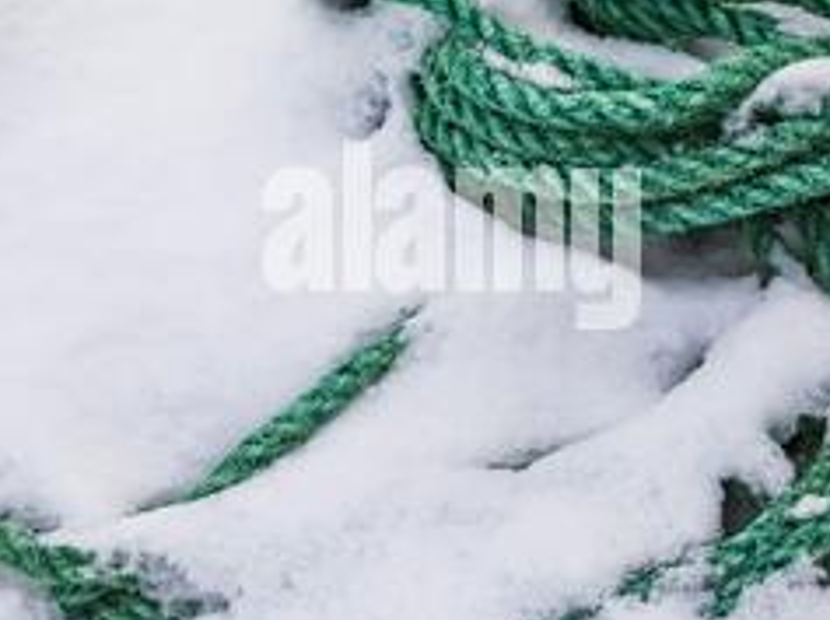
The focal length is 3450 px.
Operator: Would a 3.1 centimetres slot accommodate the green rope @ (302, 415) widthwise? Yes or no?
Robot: Yes.
